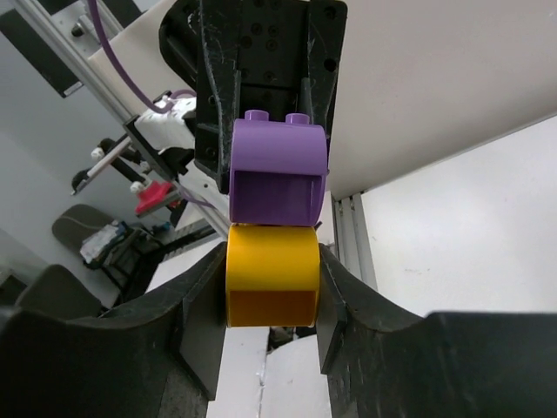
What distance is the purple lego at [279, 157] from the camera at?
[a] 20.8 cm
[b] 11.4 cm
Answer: [b] 11.4 cm
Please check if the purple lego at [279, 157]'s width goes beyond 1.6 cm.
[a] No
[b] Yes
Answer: [b] Yes
